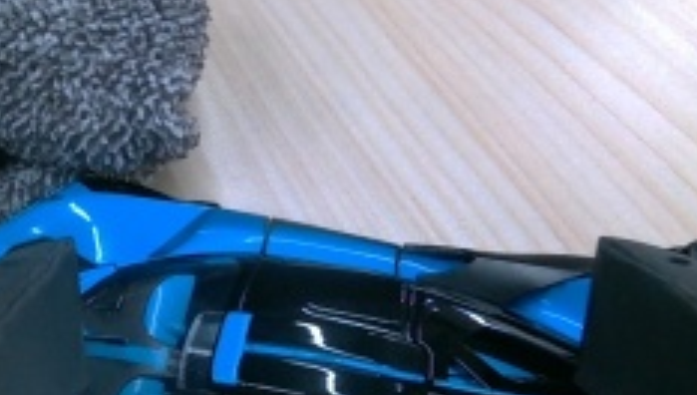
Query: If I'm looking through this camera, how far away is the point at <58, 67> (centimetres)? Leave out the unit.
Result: 11.6
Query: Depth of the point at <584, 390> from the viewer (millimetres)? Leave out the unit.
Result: 91
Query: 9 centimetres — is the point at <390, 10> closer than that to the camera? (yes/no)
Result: No
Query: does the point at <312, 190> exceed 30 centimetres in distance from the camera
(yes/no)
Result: No
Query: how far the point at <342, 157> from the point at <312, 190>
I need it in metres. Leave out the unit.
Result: 0.013
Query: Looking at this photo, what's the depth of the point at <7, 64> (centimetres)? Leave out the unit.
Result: 11.3
